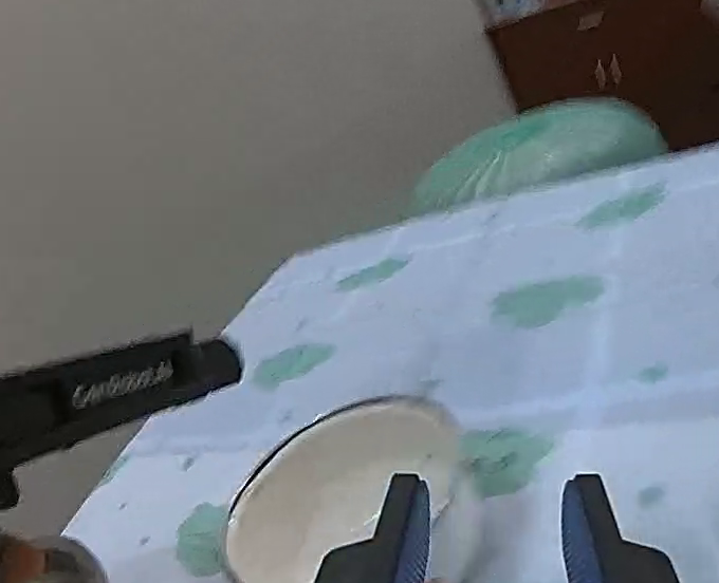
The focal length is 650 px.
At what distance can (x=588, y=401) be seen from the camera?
0.275m

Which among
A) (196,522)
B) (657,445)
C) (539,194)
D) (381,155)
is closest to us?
(657,445)

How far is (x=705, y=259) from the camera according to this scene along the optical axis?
32.1cm

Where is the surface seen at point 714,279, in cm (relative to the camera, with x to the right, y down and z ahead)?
(18.2, -0.8, 30.1)

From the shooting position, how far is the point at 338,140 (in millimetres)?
1377

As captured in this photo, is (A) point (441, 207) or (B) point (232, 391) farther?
(A) point (441, 207)

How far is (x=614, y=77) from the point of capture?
231.7 centimetres

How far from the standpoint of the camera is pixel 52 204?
2.517 ft

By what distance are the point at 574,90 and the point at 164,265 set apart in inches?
79.63

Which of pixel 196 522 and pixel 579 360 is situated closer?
pixel 579 360

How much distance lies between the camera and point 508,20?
2.406 m

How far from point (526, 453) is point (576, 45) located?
2.423 metres

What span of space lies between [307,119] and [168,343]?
3.882 feet

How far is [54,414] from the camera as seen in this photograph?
0.133 meters

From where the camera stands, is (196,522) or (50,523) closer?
(196,522)

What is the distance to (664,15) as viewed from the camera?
211.9 centimetres

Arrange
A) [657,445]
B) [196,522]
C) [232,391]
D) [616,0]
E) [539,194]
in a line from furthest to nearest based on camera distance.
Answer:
1. [616,0]
2. [539,194]
3. [232,391]
4. [196,522]
5. [657,445]

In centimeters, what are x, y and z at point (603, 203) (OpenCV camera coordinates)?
(17.4, -6.6, 44.4)

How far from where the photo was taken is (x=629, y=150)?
1078 millimetres

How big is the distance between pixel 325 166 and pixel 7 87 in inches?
27.73

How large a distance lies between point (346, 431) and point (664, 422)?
136 millimetres

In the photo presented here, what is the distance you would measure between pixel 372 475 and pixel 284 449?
0.040 metres

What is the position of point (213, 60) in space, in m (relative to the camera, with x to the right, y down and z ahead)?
(-0.270, -0.403, 1.080)
